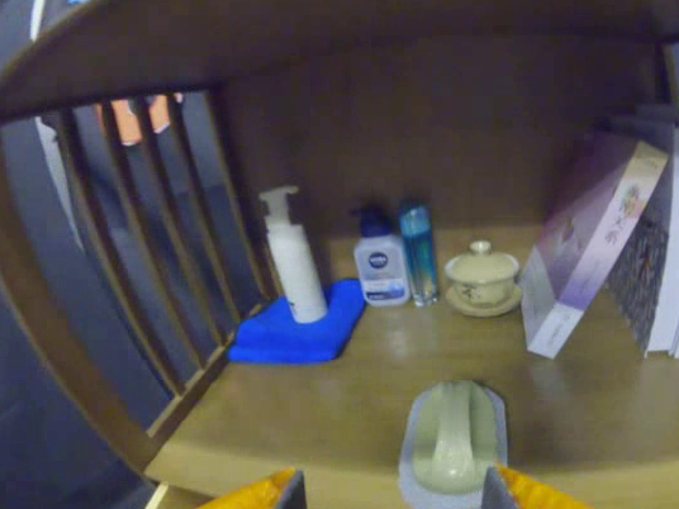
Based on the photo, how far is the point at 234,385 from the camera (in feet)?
1.341

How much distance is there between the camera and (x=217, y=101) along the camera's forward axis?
1.573 ft

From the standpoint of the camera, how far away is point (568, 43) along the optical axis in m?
0.334

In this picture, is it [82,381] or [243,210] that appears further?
[243,210]

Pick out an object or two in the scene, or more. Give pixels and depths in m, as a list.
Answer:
- saucer (489, 312): 0.423 m
- folded blue cloth (302, 336): 0.443 m
- slim teal bottle (416, 251): 0.464 m

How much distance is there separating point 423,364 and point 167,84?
0.445 m

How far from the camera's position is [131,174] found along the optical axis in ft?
1.181

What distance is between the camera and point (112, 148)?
33.7 centimetres

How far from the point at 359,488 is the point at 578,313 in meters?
0.249

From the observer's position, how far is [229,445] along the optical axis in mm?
319

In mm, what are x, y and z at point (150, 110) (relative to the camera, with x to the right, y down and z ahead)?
(-211, -186, 384)

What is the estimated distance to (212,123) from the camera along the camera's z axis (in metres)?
0.483

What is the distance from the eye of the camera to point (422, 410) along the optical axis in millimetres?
278

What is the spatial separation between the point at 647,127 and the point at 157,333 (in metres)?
0.502

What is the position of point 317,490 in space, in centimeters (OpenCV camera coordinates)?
(-2.3, 19.6, 25.2)

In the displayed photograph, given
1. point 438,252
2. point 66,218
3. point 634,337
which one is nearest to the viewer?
point 634,337

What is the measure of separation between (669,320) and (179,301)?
0.482 metres

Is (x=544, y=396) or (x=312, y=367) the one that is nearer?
(x=544, y=396)
